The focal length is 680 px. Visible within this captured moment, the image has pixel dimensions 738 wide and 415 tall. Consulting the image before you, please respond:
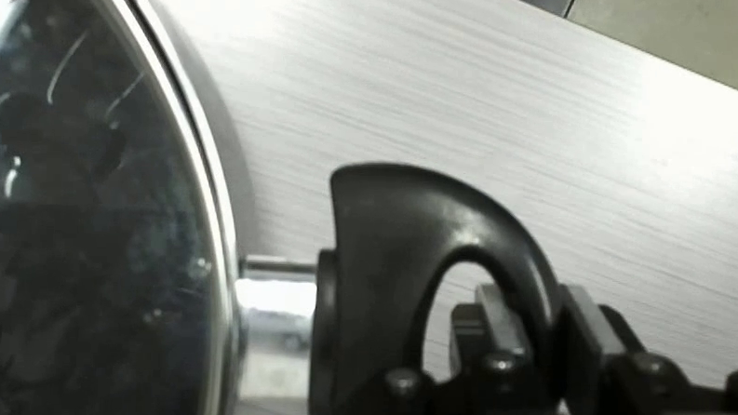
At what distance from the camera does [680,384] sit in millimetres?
118

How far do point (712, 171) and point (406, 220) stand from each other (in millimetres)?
180

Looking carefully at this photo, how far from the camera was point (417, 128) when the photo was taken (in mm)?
264

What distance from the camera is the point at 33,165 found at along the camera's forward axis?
0.234 metres

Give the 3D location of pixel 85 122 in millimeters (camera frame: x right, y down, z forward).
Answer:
(-93, -28, 232)

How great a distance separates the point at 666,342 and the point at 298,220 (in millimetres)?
162

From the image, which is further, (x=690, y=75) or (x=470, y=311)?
(x=690, y=75)

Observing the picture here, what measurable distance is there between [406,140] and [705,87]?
124mm

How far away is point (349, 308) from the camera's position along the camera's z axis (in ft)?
0.505

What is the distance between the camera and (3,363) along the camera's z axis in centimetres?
23.7

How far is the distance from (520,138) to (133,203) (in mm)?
144

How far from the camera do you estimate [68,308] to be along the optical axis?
23.5 cm

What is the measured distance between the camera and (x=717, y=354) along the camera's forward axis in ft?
0.925

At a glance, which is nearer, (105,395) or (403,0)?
(105,395)

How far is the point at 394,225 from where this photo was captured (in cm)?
15.5

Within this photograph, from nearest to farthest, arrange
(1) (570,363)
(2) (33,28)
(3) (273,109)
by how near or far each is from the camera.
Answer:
(1) (570,363), (2) (33,28), (3) (273,109)

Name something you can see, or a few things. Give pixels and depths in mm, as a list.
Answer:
- side handle [381, 274]: 155 mm
- bench [459, 106]: 265 mm

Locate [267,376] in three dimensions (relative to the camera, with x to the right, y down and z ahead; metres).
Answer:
(-0.024, 0.041, 0.164)
